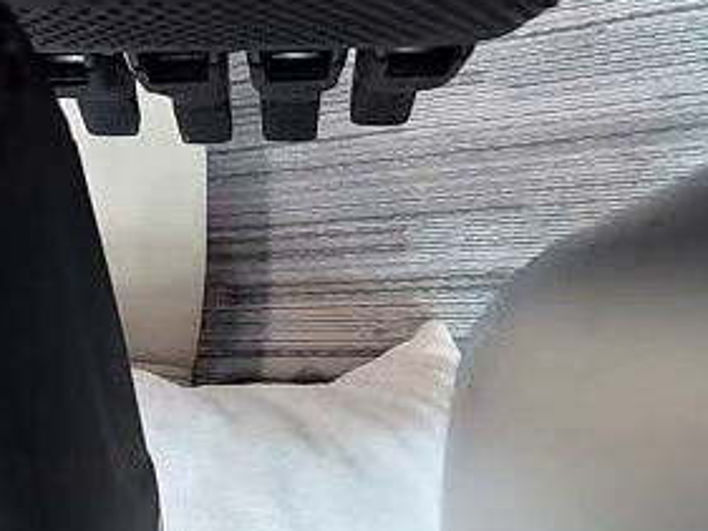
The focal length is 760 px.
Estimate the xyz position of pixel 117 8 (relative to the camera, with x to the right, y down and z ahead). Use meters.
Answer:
(-0.022, -0.024, 0.068)

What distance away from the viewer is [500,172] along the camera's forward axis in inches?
26.90

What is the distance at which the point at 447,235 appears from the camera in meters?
0.682

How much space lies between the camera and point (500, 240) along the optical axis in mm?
674

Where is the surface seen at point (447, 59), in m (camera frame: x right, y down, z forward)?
(0.012, -0.027, 0.103)

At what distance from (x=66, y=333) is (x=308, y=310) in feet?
2.081

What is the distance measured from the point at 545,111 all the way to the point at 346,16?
635 millimetres

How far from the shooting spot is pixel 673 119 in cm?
66.3

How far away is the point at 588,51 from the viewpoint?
69.0 cm

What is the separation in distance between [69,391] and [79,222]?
0.049ft

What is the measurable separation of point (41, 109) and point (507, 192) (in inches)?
25.16

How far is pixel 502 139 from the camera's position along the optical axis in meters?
0.688

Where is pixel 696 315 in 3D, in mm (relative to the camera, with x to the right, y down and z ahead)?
(43, 6, 110)

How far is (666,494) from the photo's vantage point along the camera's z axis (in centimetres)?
9.8

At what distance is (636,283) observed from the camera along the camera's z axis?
0.120 meters

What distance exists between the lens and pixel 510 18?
83mm

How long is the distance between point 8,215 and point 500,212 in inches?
25.28
